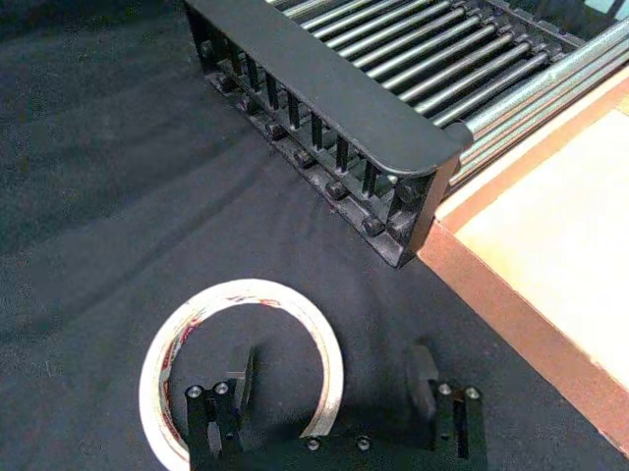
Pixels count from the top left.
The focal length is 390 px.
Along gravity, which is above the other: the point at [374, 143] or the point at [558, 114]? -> the point at [374, 143]
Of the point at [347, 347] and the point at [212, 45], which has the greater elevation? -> the point at [212, 45]
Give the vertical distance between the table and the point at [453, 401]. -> 1.7 inches
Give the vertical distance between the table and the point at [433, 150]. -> 3.4 inches
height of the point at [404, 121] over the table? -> 3.4 inches
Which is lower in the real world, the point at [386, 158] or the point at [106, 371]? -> the point at [106, 371]
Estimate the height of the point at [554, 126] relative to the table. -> 1.6 inches
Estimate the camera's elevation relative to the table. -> 7.5 inches
